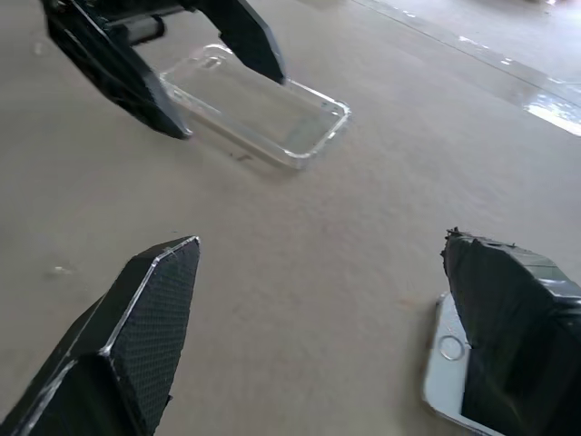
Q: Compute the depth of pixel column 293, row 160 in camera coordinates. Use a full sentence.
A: Pixel column 293, row 160 has a depth from the camera of 21.1 centimeters.
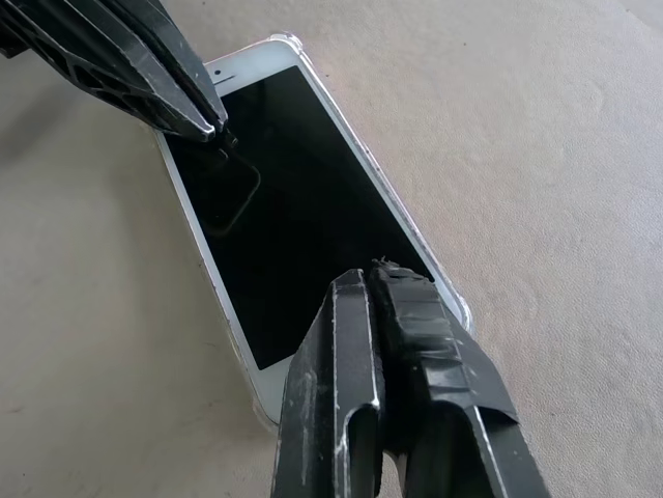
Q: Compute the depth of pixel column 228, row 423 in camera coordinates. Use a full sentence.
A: Pixel column 228, row 423 has a depth from the camera of 10.9 centimeters.
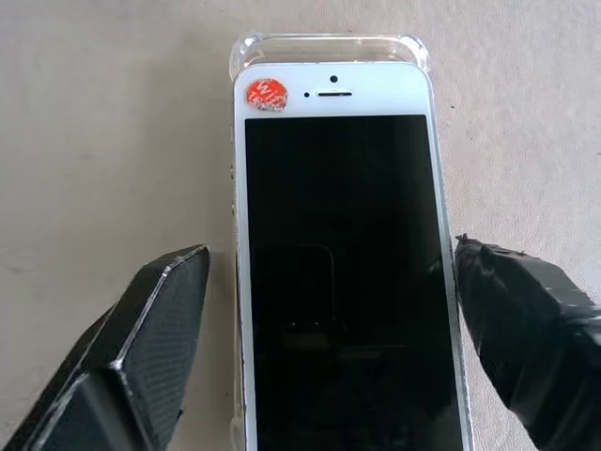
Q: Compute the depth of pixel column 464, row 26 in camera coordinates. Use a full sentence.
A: Pixel column 464, row 26 has a depth from the camera of 12.5 centimeters.
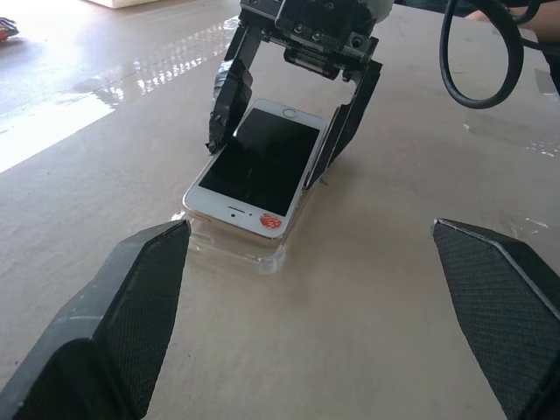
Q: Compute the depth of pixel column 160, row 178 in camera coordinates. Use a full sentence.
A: Pixel column 160, row 178 has a depth from the camera of 20.6 centimeters.
